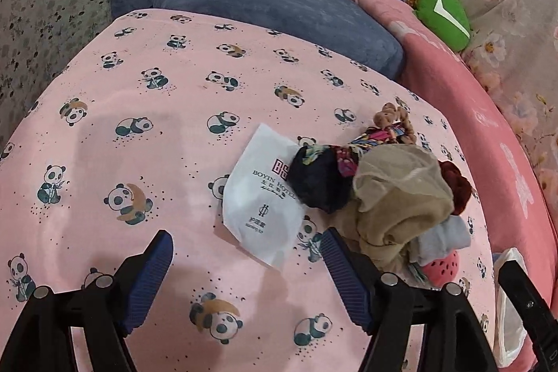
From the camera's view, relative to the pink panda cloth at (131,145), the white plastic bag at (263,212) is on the right.
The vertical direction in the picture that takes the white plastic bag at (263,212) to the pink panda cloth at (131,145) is up.
